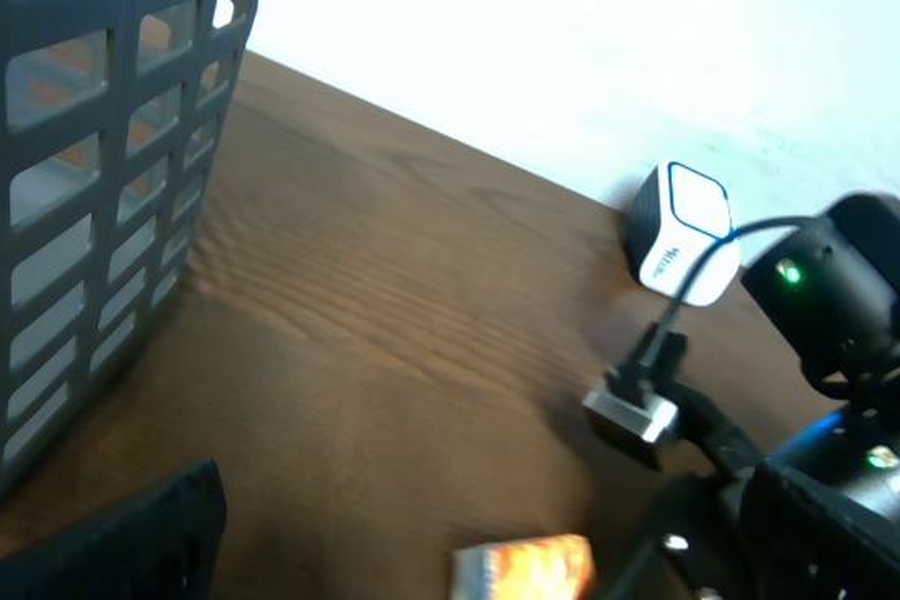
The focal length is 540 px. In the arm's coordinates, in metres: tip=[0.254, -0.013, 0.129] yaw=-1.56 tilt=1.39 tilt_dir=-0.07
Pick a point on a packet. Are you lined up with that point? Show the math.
Packet: pixel (520, 567)
Where the gripper would land if lowered vertically: below the picture
Gap right in the picture: about 0.070 m
Gap up in the picture: about 0.050 m
Picture right, in the arm's axes = (cos(yaw), sin(yaw)) = (cos(-1.56), sin(-1.56)) = (0.011, -1.000)
Picture up, in the arm's axes = (-sin(yaw), cos(yaw)) = (1.000, 0.011)
Move = gap right * picture right + gap up * picture up = 0.070 * (0.011, -1.000) + 0.050 * (1.000, 0.011) = (0.051, -0.069) m
Goal = tip + move = (0.254, -0.013) + (0.051, -0.069) = (0.305, -0.082) m
Length of the move = sqrt(0.051^2 + (-0.069)^2) = 0.086 m
Lined up (within 0.02 m)? 0.086 >= 0.02, so no
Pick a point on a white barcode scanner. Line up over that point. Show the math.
White barcode scanner: pixel (687, 235)
Where the gripper would land if lowered vertically: below the picture
Gap right in the picture: about 0.230 m
Gap up in the picture: about 0.355 m
Picture right, in the arm's axes = (cos(yaw), sin(yaw)) = (cos(-1.56), sin(-1.56)) = (0.011, -1.000)
Picture up, in the arm's axes = (-sin(yaw), cos(yaw)) = (1.000, 0.011)
Move = gap right * picture right + gap up * picture up = 0.230 * (0.011, -1.000) + 0.355 * (1.000, 0.011) = (0.358, -0.226) m
Goal = tip + move = (0.254, -0.013) + (0.358, -0.226) = (0.612, -0.239) m
Length of the move = sqrt(0.358^2 + (-0.226)^2) = 0.423 m
Lined up before the move (within 0.02 m)? 0.423 >= 0.02, so no
